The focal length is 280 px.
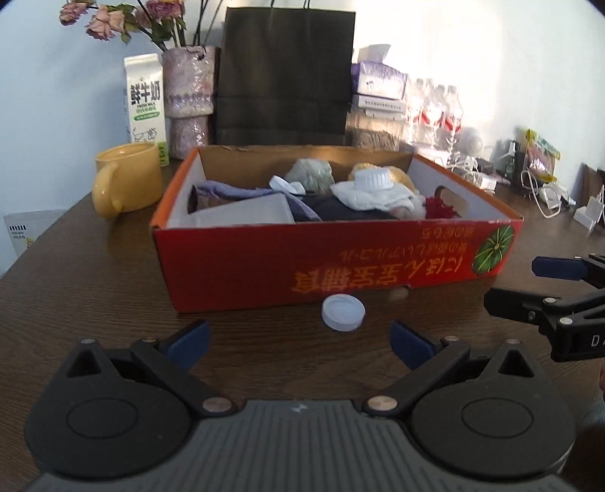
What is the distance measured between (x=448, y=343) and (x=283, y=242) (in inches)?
4.34

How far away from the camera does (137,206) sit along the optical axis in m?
0.328

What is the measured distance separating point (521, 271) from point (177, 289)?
370 mm

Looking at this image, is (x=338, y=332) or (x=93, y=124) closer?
(x=338, y=332)

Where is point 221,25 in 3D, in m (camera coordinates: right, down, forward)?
(-0.170, -0.491, 0.447)

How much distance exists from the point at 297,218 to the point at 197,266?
9.4 cm

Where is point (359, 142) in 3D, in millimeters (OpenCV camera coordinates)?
(120, -223, 532)

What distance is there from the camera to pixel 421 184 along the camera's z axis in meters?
0.387

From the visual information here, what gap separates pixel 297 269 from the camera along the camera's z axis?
7.29 inches

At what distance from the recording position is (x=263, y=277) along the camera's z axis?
0.184 meters

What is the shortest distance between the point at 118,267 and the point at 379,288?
23.8 cm

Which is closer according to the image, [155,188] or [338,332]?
[338,332]

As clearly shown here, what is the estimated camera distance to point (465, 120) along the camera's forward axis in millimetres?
613

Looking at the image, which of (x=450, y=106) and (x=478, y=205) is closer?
(x=478, y=205)

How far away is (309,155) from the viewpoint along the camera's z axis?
1.220ft

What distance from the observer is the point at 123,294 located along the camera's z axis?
201mm

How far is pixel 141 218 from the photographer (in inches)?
12.25

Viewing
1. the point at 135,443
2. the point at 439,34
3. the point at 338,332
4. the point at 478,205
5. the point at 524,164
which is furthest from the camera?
the point at 524,164

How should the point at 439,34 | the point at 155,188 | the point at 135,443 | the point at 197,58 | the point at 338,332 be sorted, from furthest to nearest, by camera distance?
the point at 439,34, the point at 197,58, the point at 155,188, the point at 338,332, the point at 135,443

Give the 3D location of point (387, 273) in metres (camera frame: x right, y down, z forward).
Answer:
(0.066, 0.016, 0.208)

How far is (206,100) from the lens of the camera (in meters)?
0.475

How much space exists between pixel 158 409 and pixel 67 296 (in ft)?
0.729

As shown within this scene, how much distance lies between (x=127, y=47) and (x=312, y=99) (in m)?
0.496
